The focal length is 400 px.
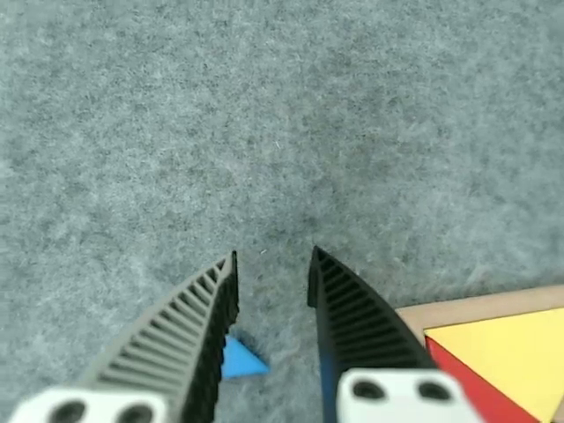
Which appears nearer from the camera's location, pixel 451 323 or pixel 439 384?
pixel 439 384

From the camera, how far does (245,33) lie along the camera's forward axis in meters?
0.21

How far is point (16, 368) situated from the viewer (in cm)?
16.2

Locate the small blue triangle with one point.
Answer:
(240, 359)

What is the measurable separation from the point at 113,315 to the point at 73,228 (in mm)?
41

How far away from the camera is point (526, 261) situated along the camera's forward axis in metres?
0.20

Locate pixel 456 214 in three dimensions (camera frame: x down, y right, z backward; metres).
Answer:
(0.003, 0.093, -0.205)

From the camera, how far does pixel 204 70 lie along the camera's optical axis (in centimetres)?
20.1

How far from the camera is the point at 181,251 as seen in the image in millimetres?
178

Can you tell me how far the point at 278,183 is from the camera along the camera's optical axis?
7.57 inches

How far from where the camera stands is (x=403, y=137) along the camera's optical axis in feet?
0.69

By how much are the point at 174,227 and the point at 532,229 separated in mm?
180

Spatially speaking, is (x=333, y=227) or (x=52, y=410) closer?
(x=52, y=410)

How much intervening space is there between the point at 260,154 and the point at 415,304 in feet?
0.34

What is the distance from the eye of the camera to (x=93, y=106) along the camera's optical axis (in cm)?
18.9

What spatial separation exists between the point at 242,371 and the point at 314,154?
105 mm

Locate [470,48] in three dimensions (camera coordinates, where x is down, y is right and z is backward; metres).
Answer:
(-0.088, 0.109, -0.224)
